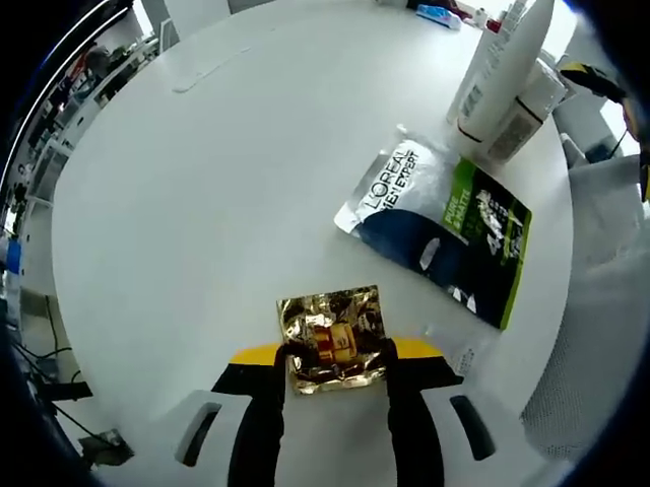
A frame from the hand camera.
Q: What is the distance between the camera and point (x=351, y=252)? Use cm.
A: 13.7 centimetres
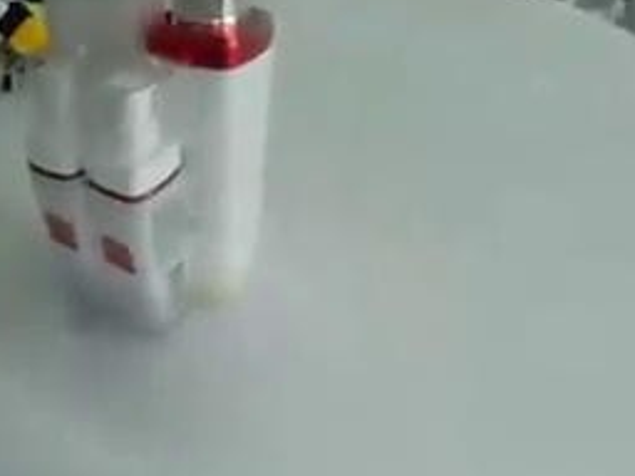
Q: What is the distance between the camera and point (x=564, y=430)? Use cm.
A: 21.3 centimetres
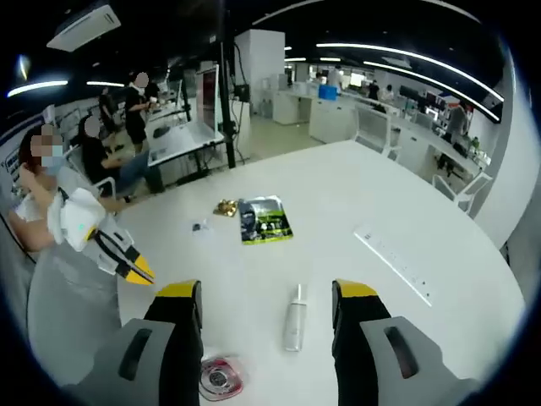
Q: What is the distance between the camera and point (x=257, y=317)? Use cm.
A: 26.5 centimetres
